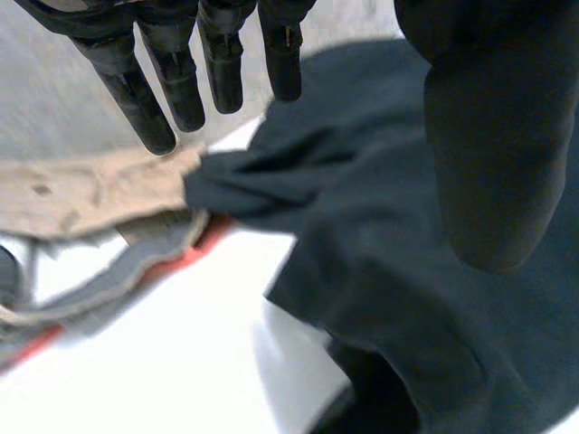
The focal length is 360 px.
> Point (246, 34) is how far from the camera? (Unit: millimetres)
around 661 mm
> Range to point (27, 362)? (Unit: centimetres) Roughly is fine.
around 40 cm
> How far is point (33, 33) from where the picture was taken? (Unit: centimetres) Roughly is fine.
around 56 cm
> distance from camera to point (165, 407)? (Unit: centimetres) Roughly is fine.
around 26 cm
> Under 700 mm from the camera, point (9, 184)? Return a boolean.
true
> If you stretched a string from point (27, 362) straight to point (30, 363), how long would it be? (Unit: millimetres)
around 8 mm
